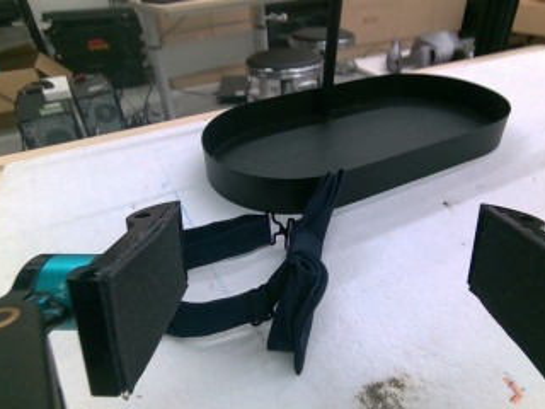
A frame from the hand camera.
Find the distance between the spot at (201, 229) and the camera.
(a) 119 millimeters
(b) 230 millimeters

b

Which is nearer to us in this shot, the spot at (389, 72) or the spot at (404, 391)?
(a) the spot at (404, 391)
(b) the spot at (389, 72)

a

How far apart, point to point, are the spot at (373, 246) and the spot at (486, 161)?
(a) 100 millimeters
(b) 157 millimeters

b

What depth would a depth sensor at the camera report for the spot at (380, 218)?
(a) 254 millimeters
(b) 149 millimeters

a

